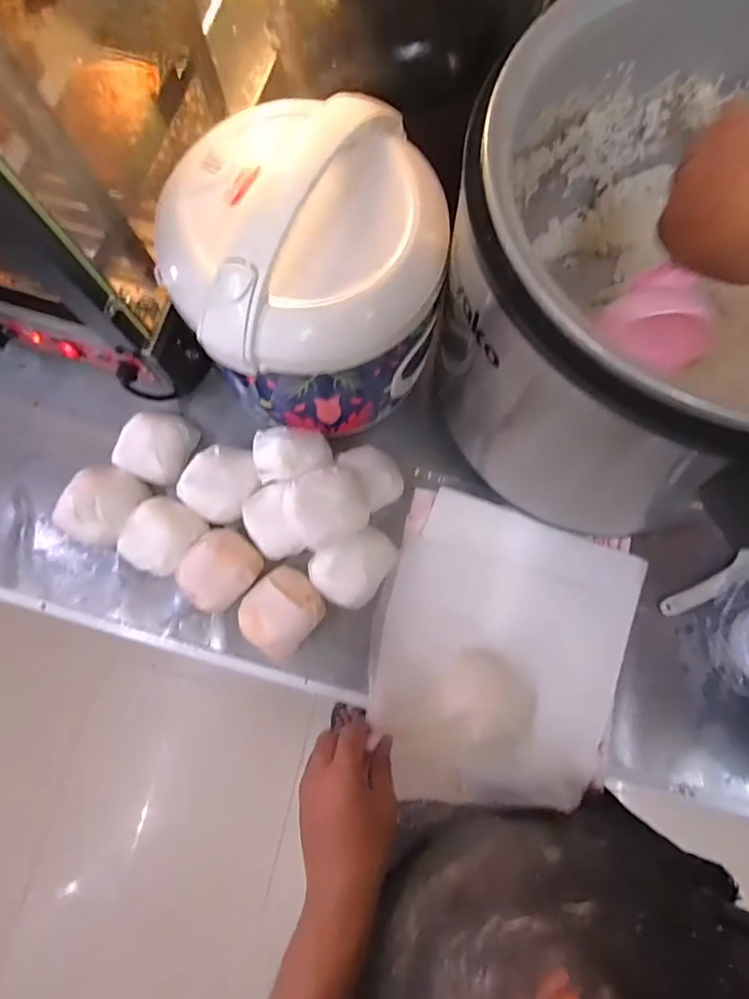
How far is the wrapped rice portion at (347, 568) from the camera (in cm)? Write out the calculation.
Edge pixels: (321, 594), (388, 537)
Actual size ~ 9.6 cm
Apparent size = sqrt((388 - 321)**2 + (594 - 537)**2) = 88 px
Focal length ~ 490 px
Distance = focal length * actual size / apparent size = 490 * 9.6 / 88 = 53.5 cm
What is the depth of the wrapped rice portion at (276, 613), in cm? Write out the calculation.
Edge pixels: (306, 576), (248, 642)
Actual size ~ 9.4 cm
Apparent size = sqrt((306 - 248)**2 + (642 - 576)**2) = 88 px
Distance = focal length * actual size / apparent size = 490 * 9.4 / 88 = 52.3 cm
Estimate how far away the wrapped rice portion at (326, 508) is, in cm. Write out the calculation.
Edge pixels: (287, 520), (362, 489)
Actual size ~ 8.4 cm
Apparent size = sqrt((362 - 287)**2 + (520 - 489)**2) = 81 px
Distance = focal length * actual size / apparent size = 490 * 8.4 / 81 = 50.8 cm
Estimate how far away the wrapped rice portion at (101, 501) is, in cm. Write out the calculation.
Edge pixels: (123, 470), (71, 540)
Actual size ~ 9.8 cm
Apparent size = sqrt((123 - 71)**2 + (540 - 470)**2) = 87 px
Distance = focal length * actual size / apparent size = 490 * 9.8 / 87 = 55.2 cm
